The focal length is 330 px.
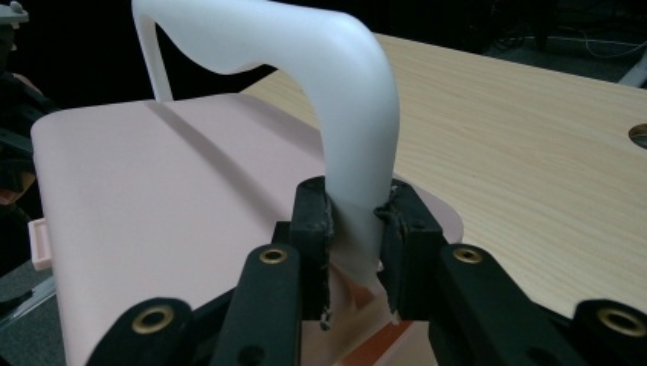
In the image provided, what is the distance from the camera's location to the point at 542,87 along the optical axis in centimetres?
44.0

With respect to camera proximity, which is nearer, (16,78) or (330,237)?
(330,237)

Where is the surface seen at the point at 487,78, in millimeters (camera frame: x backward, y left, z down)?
(-479, -241, -153)

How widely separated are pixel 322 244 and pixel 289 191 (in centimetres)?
6.7

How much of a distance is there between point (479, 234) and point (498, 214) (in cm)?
3.1

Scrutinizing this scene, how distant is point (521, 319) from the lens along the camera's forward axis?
0.052 metres

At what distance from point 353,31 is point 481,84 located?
1.542ft

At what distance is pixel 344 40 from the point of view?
0.072 meters

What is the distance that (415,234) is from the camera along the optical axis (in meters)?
0.073

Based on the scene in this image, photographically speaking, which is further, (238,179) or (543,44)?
(543,44)

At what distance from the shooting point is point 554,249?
0.941 ft

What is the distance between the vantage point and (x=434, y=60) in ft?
1.792

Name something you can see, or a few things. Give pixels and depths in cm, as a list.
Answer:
- lid [168, 206]: 13.2 cm
- handle [344, 99]: 7.5 cm

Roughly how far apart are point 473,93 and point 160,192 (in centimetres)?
44.4

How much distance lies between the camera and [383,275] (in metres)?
0.087

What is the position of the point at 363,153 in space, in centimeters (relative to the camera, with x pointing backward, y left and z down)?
(-7.9, -1.0, -0.7)

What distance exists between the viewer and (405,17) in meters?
1.532

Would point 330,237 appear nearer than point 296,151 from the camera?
Yes
